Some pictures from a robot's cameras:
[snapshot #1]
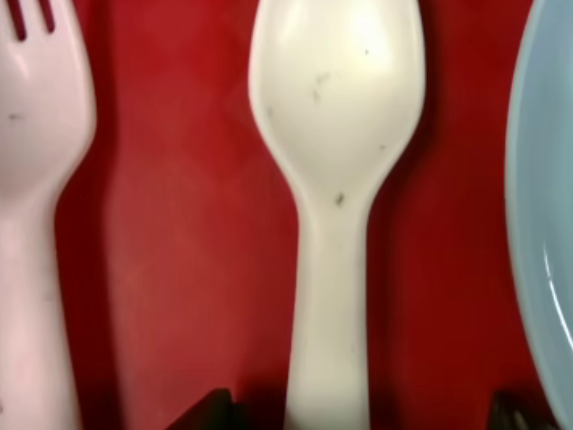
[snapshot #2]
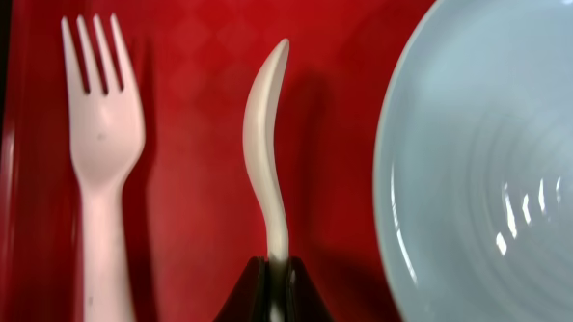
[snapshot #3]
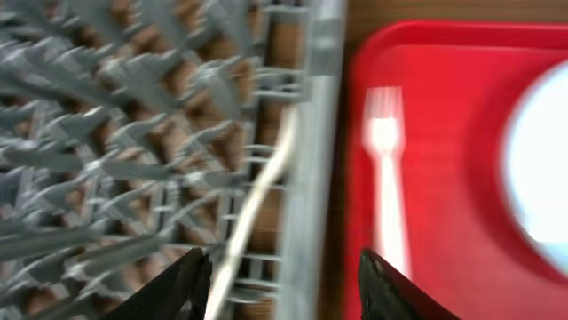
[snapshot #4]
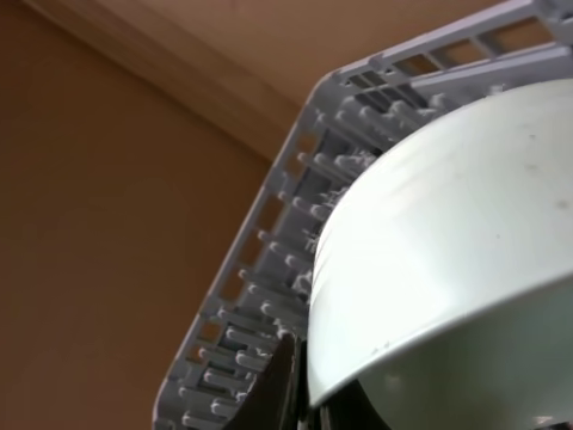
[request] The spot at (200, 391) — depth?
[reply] Close to 19.7 inches.
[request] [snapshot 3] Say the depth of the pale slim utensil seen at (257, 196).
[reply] Maybe 8.3 inches.
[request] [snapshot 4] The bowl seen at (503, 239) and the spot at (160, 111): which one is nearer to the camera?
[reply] The bowl seen at (503, 239) is nearer the lens.
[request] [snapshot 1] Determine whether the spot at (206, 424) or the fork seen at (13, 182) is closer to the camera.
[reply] The spot at (206, 424) sits closer.
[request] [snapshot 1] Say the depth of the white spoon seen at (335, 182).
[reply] Maybe 3.8 inches.
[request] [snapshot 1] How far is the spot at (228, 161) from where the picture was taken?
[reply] 4.3 inches or so.
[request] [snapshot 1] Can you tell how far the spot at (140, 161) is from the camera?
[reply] Depth: 4.3 inches.
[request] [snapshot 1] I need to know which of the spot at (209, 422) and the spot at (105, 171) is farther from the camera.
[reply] That's the spot at (105, 171).
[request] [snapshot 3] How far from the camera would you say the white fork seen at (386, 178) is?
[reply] About 8.8 inches.
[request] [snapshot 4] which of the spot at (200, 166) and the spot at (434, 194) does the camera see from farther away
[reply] The farther one is the spot at (200, 166).
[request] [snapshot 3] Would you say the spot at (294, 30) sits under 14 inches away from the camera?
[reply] Yes.
